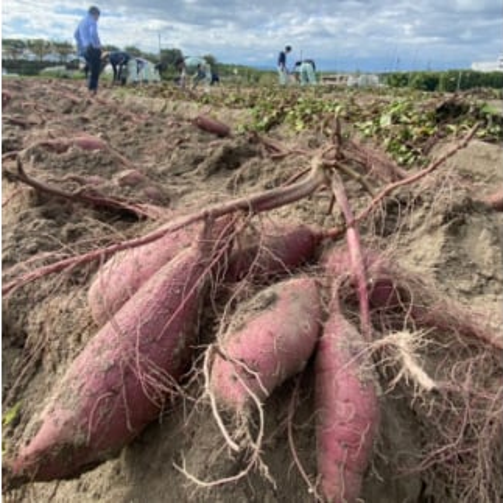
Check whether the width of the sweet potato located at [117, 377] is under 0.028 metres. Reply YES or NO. NO
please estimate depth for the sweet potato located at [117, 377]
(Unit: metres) 0.505
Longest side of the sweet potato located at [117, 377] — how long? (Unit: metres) 0.220
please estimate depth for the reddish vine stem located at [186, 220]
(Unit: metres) 0.575
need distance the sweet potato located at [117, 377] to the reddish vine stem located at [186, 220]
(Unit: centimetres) 14.3
